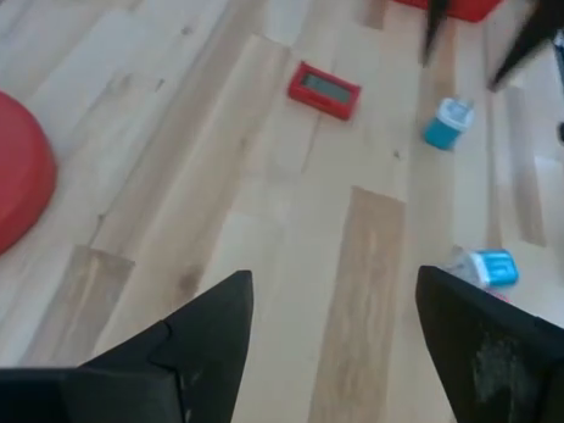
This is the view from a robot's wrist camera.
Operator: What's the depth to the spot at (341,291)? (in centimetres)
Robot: around 27.4 centimetres
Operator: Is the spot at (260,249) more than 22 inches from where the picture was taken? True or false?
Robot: false
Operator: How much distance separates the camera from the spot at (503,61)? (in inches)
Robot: around 11.8 inches
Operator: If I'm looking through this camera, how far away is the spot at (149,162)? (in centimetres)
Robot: around 30.1 centimetres
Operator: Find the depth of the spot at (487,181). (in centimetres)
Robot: around 35.3 centimetres
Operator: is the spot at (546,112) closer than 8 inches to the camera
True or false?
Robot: false
